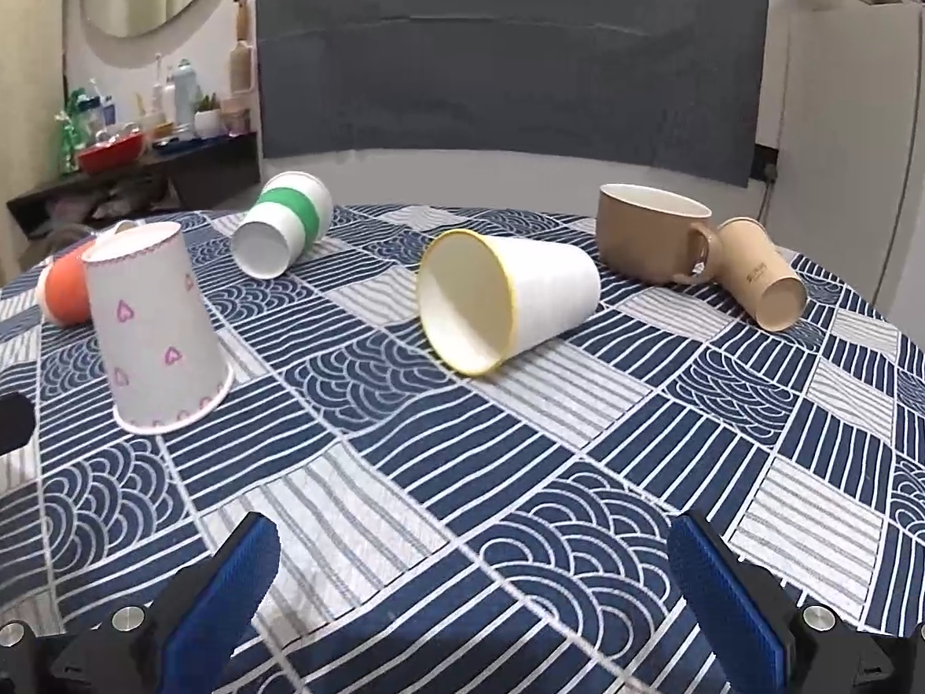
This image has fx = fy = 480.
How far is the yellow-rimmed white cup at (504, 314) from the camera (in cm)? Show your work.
Actual size ≈ 6.7 cm
Opposite edges: (497, 366), (515, 238)
Apparent size = sqrt((515 - 497)^2 + (366 - 238)^2) = 129 px
Distance from the camera = focal length * actual size / apparent size = 480 * 6.7 / 129 = 24.9 cm
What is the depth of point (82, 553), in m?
0.141
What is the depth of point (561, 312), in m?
0.254
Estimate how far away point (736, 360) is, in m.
0.278
